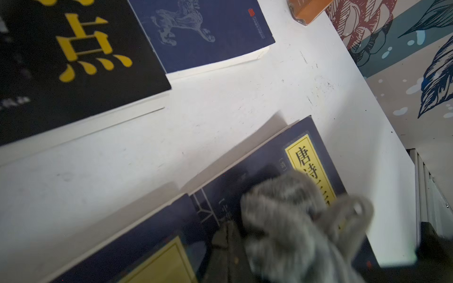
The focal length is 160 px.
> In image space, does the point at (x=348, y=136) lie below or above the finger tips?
above
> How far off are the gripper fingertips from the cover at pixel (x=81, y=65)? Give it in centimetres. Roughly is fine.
11
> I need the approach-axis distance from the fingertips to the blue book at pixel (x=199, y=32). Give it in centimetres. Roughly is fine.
10
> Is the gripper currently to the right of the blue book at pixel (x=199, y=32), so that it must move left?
yes
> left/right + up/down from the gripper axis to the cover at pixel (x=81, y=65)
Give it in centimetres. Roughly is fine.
left: 7, up: 8
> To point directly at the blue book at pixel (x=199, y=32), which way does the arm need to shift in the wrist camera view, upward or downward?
up
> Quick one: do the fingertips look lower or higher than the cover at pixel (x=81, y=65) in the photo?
lower
